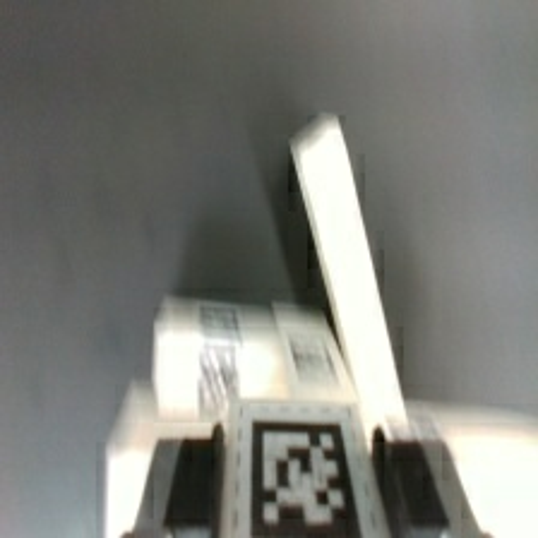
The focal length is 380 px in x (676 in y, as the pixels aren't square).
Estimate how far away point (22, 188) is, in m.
0.193
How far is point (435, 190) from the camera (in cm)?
21.3
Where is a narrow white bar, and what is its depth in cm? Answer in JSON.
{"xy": [320, 154], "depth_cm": 17.4}
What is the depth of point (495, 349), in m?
0.230
